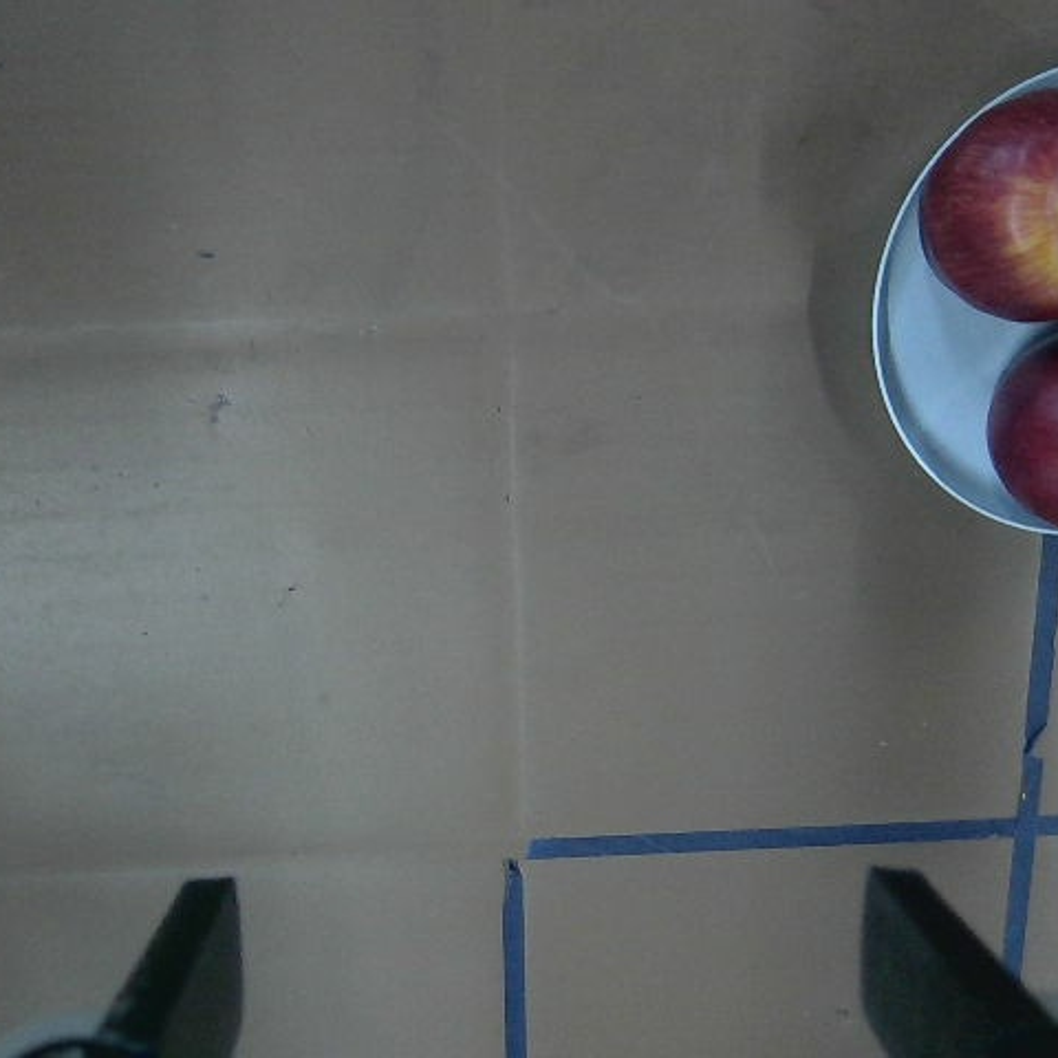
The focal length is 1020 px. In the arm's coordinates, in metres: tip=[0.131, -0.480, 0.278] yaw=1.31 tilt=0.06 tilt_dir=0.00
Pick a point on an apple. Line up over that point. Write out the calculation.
Apple: at (1045, 203)
Spot straight below the gripper: (492, 565)
Gap right in the picture ≈ 0.182 m
Gap up in the picture ≈ 0.130 m
Picture right, in the arm's axes = (cos(yaw), sin(yaw)) = (cos(1.31), sin(1.31)) = (0.258, 0.966)
Picture up, in the arm's axes = (-sin(yaw), cos(yaw)) = (-0.966, 0.258)
Move = gap right × picture right + gap up × picture up = 0.182 × (0.258, 0.966) + 0.130 × (-0.966, 0.258) = (-0.079, 0.209) m
Target = tip + move = (0.131, -0.480) + (-0.079, 0.209) = (0.052, -0.271) m
Length of the move = √((-0.079)² + 0.209²) = 0.223 m
Lined up already (within 0.02 m)? 0.223 ≥ 0.02, so no
